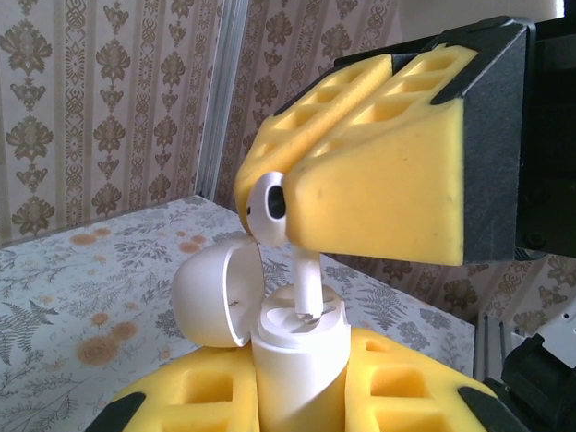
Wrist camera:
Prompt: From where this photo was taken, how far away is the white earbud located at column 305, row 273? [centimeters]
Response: 7.2 cm.

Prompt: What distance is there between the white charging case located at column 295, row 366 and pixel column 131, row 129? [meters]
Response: 0.767 m.

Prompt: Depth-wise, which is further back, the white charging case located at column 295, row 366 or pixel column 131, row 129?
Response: Pixel column 131, row 129.

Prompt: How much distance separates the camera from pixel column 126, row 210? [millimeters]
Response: 801 mm.

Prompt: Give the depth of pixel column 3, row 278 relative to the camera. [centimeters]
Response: 50.4 cm.

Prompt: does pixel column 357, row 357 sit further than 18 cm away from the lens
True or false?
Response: False.

